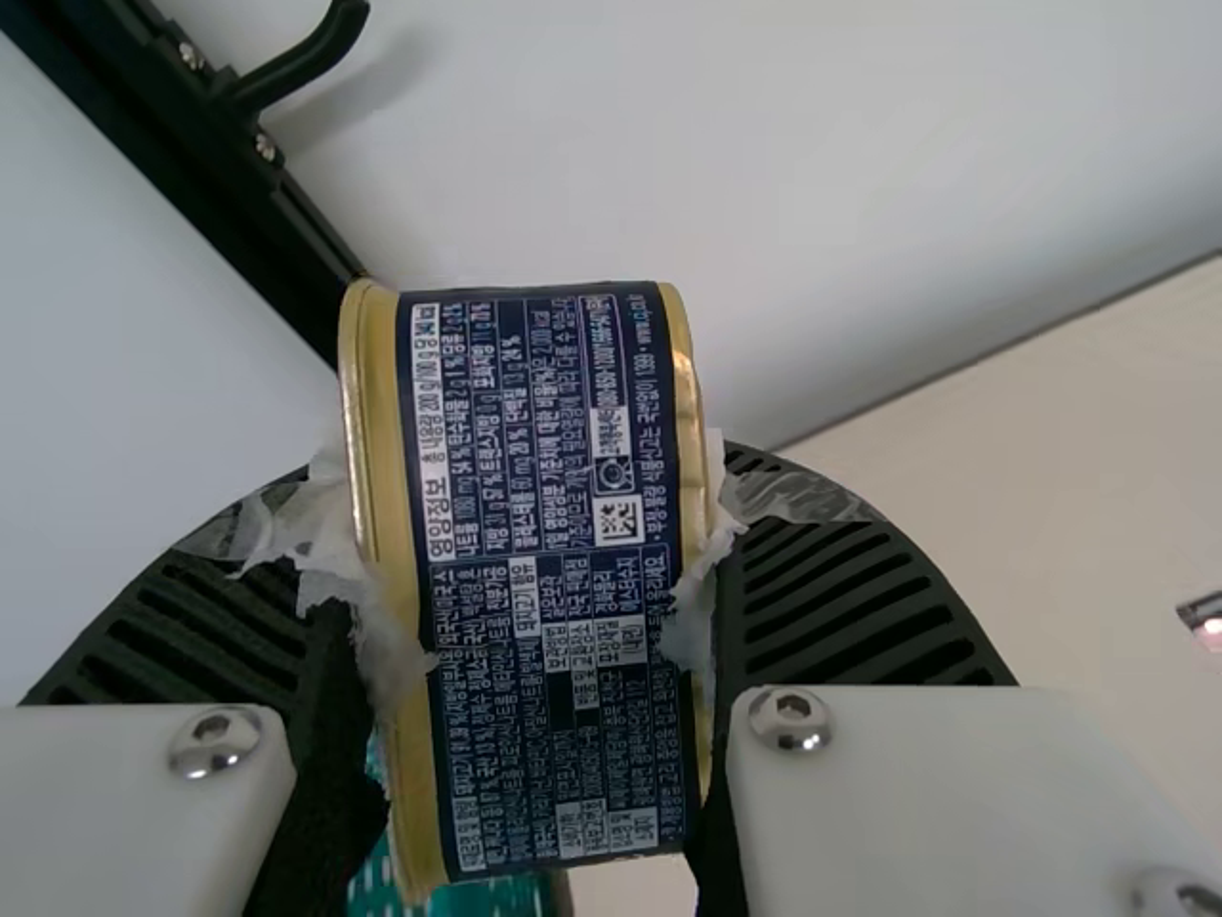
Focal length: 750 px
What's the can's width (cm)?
4.2

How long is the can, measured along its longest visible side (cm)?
8.2

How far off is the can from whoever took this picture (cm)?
9.9

